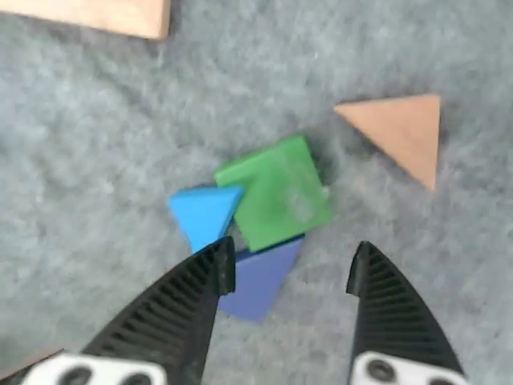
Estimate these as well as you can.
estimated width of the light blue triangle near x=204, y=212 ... 2.0 cm
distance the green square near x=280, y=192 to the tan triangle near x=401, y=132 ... 4.7 cm
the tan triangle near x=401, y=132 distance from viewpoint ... 12.8 cm
